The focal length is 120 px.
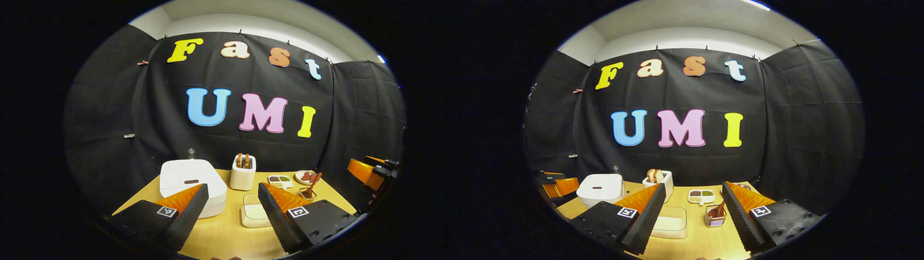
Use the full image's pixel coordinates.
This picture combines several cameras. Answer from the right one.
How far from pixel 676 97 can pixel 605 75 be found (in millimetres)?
765

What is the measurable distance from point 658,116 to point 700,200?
0.712 meters

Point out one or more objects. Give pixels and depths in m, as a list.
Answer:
- wooden spoon (717, 210): 0.356 m

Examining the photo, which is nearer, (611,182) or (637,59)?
(611,182)

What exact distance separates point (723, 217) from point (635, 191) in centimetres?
60.6

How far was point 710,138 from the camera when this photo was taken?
88.9 cm

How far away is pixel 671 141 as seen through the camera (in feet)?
2.818

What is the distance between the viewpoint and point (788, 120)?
2.453 feet

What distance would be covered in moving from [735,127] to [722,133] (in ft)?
0.449

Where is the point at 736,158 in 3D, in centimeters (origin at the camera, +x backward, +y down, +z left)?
(-91.3, 24.4, -36.3)

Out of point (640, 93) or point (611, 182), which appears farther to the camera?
point (640, 93)

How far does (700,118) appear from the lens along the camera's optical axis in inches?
34.69

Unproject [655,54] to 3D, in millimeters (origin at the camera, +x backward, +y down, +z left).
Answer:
(-817, -838, 364)

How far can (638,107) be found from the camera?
0.808m

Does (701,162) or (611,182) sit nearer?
(611,182)

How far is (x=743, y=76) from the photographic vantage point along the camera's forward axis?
94.7 cm

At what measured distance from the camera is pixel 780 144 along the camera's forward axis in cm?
80.2

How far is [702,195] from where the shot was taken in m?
0.606
